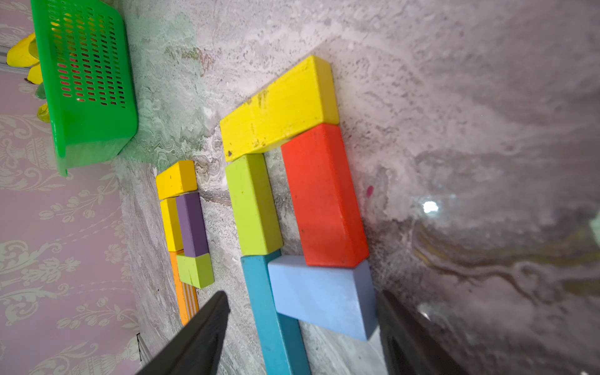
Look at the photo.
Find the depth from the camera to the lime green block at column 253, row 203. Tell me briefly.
I'd estimate 13.4cm.
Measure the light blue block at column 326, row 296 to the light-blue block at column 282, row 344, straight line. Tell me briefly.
They're about 5.5cm apart.
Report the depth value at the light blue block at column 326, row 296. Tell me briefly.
That's 10.1cm.
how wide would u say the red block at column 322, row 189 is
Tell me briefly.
3.1cm or so.
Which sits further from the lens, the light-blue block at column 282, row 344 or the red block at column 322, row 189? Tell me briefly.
The light-blue block lies farther out.
